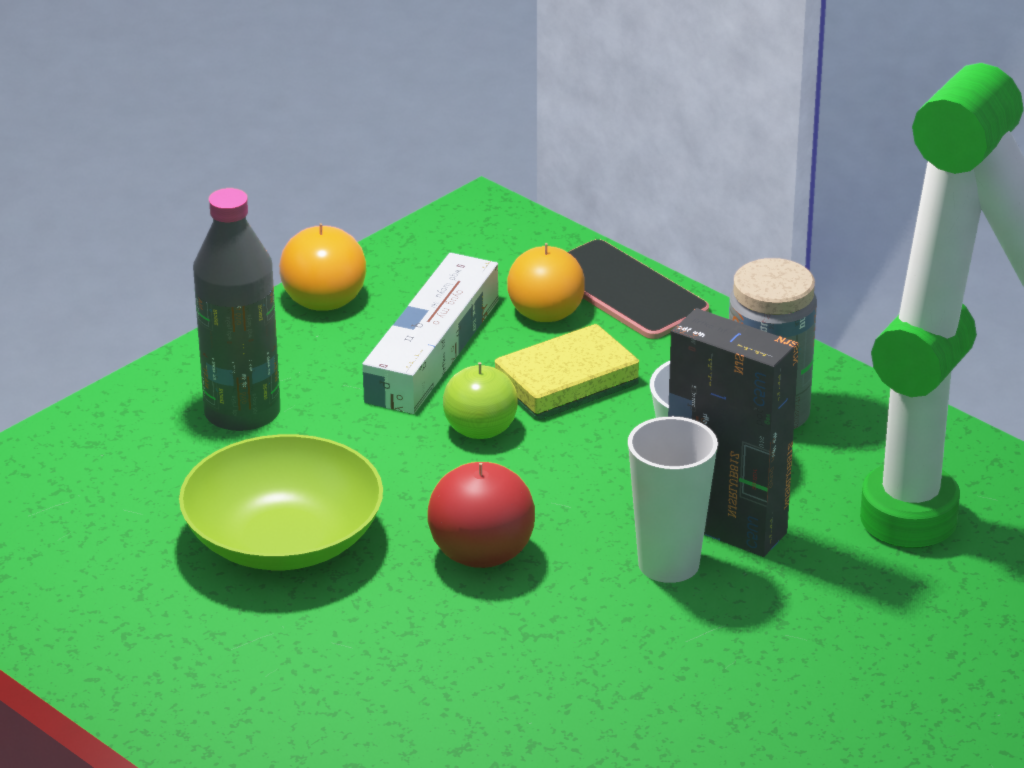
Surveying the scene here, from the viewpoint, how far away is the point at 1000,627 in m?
2.241

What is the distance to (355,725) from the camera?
7.065 feet

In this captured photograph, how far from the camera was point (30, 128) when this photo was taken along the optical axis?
185.18 inches

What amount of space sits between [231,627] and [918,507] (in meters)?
0.533

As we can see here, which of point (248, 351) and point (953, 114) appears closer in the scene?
point (953, 114)

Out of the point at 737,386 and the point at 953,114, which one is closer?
the point at 953,114

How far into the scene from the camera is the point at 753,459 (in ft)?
7.438

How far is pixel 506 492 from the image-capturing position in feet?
7.433

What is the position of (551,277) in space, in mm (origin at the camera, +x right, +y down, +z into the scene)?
(33, -90, 2545)

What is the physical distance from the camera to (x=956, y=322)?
2226mm

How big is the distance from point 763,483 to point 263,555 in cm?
38.1

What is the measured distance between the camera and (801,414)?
244.0 centimetres

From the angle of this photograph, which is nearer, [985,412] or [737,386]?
[737,386]

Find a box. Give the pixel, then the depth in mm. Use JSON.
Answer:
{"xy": [430, 333], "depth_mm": 2498}

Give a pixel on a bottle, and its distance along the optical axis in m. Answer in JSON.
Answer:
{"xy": [236, 319], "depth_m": 2.392}

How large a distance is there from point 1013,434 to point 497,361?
1.671 m

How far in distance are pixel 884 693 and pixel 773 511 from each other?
187 mm

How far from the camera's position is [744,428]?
2257mm

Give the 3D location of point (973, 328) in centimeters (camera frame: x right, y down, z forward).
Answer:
(34.7, -4.2, 225.6)
